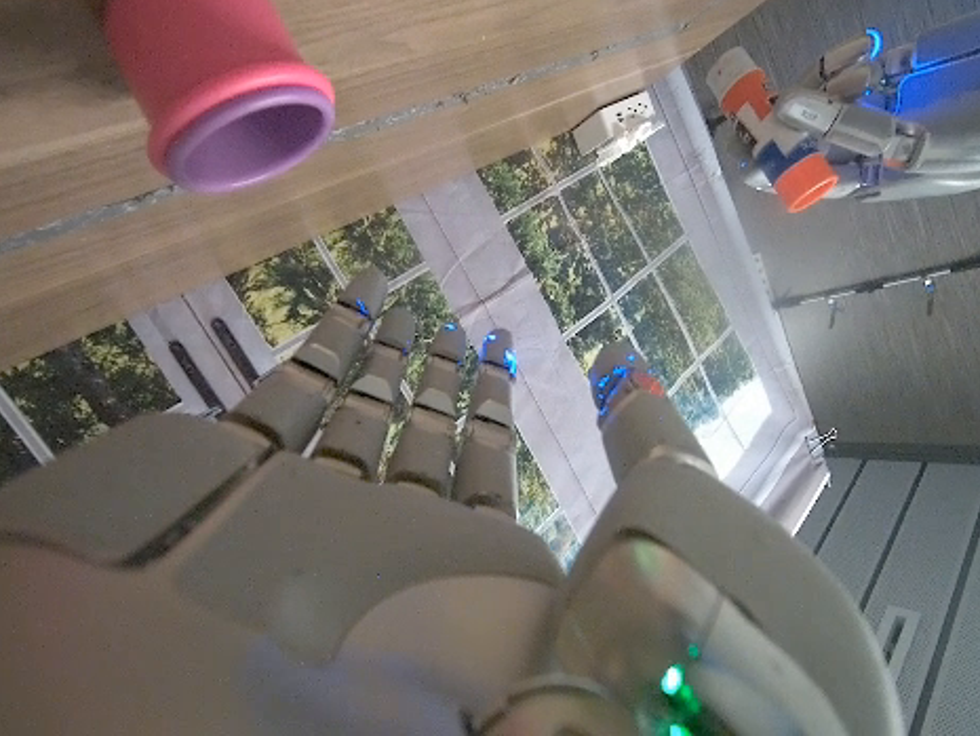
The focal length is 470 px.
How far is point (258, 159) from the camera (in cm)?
19.4
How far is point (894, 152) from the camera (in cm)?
25.2
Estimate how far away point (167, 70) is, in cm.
15.0
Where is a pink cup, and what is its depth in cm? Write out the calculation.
Pixel: (209, 93)
Endpoints: (136, 99), (290, 42)
Apparent span = √((290 - 136)² + (99 - 42)²) = 164 px
Physical span ≈ 5.3 cm
Depth = focal length · physical span / apparent span = 470 · 5.3 / 164 = 15.2 cm
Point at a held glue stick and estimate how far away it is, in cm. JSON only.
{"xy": [804, 176], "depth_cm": 27.1}
